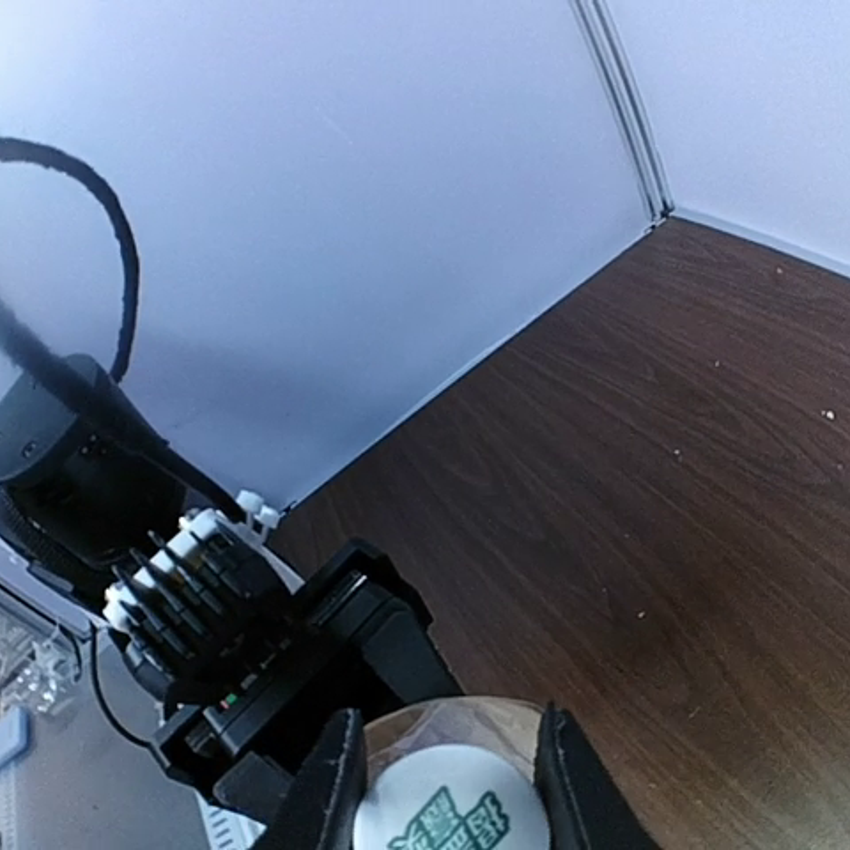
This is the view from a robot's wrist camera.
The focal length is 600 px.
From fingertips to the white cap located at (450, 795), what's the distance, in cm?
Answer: 1.8 centimetres
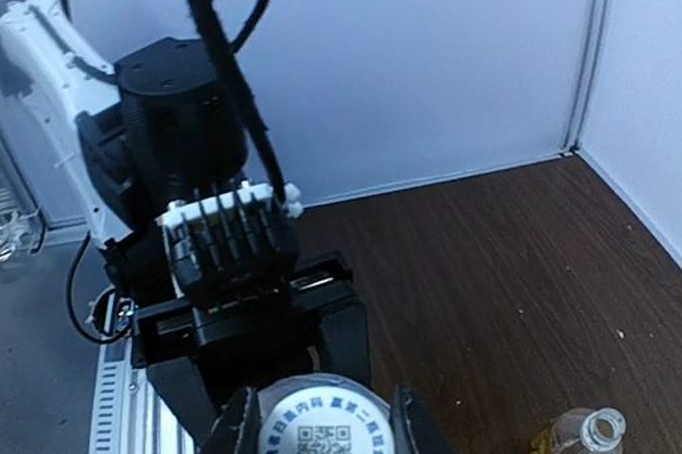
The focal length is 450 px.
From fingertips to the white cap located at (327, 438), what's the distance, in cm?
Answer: 1.1 centimetres
